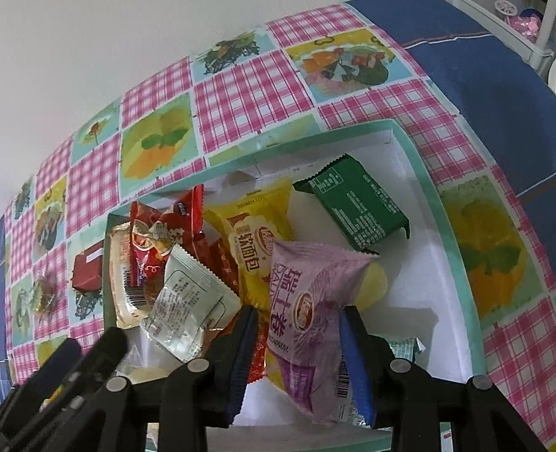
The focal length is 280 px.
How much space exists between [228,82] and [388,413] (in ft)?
1.15

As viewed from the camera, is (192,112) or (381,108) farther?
(192,112)

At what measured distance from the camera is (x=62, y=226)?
0.33m

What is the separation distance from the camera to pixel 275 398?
0.588 ft

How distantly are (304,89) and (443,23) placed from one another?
25.8 cm

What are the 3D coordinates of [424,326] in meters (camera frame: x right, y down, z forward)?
(0.102, 0.070, 0.168)

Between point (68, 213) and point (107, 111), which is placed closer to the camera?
point (68, 213)

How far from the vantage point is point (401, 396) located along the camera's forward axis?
6.0 cm

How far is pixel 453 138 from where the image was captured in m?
0.21

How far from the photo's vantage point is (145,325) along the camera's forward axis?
19.8 centimetres

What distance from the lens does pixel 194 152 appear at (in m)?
0.29

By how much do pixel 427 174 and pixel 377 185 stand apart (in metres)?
0.04

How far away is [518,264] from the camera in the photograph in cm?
16.0

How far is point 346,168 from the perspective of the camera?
20.2cm

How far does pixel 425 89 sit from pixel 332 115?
10.8 cm

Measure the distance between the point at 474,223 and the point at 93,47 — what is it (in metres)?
0.52

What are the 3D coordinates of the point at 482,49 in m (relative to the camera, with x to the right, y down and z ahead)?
(0.266, -0.243, 0.242)

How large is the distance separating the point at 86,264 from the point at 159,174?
131mm

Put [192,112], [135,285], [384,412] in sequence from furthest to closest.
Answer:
1. [192,112]
2. [135,285]
3. [384,412]

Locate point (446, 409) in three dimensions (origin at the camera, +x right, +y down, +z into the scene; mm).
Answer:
(47, 51, 56)

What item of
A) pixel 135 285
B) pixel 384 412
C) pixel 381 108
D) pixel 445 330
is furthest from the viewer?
pixel 381 108

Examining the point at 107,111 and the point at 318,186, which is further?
the point at 107,111

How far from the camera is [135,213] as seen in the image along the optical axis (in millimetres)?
219
